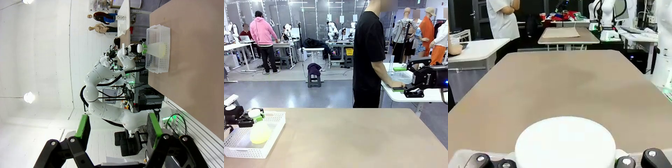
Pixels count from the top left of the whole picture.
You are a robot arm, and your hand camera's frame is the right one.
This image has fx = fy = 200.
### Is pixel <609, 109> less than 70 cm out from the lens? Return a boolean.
true

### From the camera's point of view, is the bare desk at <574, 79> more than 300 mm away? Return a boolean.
true

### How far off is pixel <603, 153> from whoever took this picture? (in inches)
around 3.5 in

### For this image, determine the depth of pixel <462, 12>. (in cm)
around 461.8 cm

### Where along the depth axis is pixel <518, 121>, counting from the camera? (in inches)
around 16.9 in

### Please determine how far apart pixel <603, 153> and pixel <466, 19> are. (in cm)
around 553.9 cm

